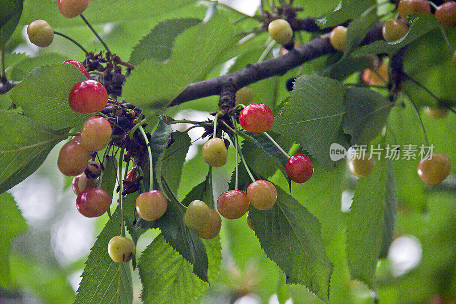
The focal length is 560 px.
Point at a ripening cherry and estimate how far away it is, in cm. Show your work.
Position in the image: (88, 97)
Edge pixels: (68, 100), (107, 93)
Size in pixels = sqrt((107 - 68)**2 + (100 - 93)**2) = 40 px
Physical size ~ 1.9 cm
Depth = focal length * physical size / size in pixels = 560 * 1.9 / 40 = 26.6 cm
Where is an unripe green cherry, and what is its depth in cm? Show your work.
Position in the image: (73, 159)
Edge pixels: (66, 175), (79, 144)
Size in pixels = sqrt((79 - 66)**2 + (175 - 144)**2) = 34 px
Physical size ~ 1.6 cm
Depth = focal length * physical size / size in pixels = 560 * 1.6 / 34 = 26.4 cm
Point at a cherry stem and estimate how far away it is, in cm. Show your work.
Position in the image: (121, 186)
Edge pixels: (122, 146), (122, 235)
Size in pixels = 235 - 146 = 89 px
Physical size ~ 4.6 cm
Depth = focal length * physical size / size in pixels = 560 * 4.6 / 89 = 28.9 cm
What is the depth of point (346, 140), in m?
0.325
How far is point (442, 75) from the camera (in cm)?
41.0
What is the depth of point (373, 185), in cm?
37.9
